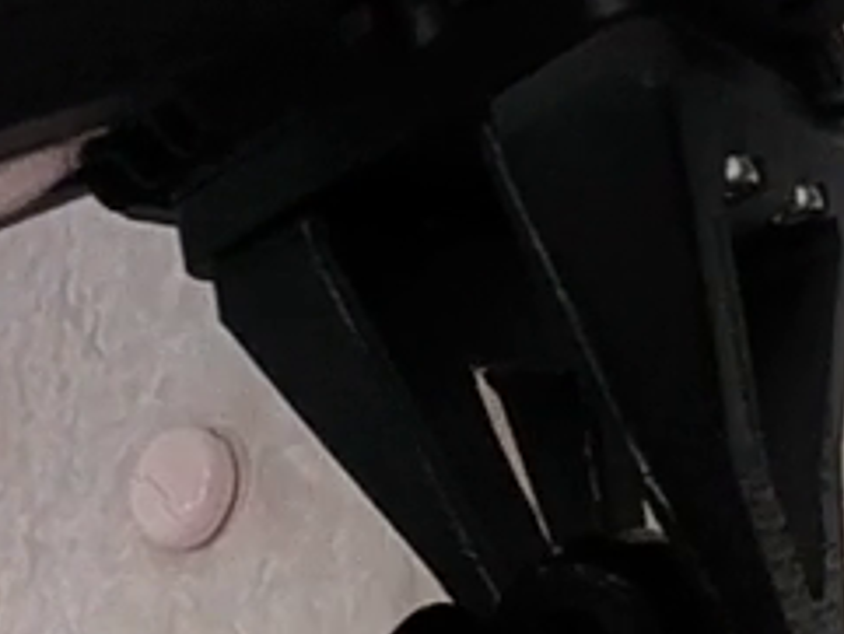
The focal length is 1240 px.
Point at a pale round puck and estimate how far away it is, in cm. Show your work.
Pixel: (187, 471)
Endpoints: (185, 429), (185, 548)
Apparent span = 548 - 429 = 119 px
Real span: about 4.6 cm
Depth = focal length * real span / apparent span = 1240 * 4.6 / 119 = 47.9 cm
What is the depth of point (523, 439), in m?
0.152
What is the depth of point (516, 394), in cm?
15.5
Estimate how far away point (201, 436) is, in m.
0.460
